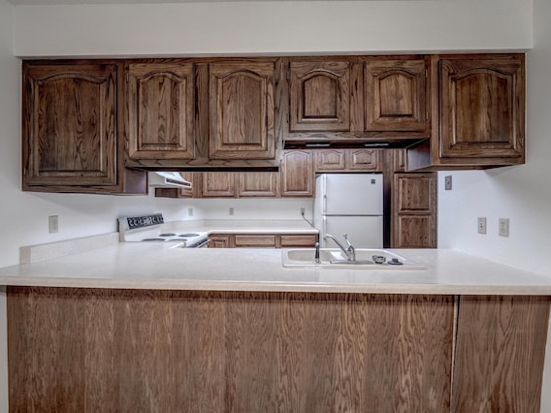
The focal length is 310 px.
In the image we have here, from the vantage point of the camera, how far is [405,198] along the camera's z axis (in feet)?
12.6

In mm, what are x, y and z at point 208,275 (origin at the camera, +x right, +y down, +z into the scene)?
(-323, 332, 1497)

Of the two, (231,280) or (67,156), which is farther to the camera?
(67,156)

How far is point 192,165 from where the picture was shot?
1789mm

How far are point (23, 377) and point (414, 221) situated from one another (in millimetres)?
3791

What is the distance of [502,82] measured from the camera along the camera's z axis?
167 centimetres

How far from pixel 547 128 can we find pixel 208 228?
12.1ft

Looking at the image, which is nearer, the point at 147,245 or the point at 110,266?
the point at 110,266

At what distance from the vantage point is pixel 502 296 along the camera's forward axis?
1.49 meters

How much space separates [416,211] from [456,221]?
1.63 m

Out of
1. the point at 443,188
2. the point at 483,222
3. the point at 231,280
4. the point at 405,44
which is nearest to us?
the point at 231,280

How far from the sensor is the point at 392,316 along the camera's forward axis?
152 centimetres

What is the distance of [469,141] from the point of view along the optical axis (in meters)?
1.67

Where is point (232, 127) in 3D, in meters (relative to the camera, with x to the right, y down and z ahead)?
(-0.24, -0.44, 1.74)

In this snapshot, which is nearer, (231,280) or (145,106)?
(231,280)

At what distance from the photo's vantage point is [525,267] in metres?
1.63

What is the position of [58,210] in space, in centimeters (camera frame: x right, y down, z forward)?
(-136, 3, 196)

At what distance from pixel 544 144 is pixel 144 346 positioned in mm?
2235

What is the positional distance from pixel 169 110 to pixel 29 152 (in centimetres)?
81

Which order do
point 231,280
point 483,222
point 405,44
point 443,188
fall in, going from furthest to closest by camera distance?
point 443,188 → point 483,222 → point 405,44 → point 231,280

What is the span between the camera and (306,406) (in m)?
1.54

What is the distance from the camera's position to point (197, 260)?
1.86 metres

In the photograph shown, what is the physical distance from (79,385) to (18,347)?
14.9 inches
